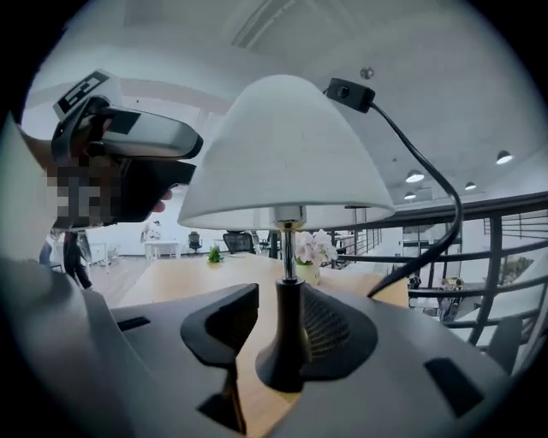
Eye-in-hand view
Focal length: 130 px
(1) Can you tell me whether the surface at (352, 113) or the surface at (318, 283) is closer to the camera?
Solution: Pretty sure it's the surface at (318, 283).
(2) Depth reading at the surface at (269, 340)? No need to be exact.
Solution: About 174 mm from the camera.
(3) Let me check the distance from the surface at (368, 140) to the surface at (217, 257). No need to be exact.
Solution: Somewhere around 4074 mm.
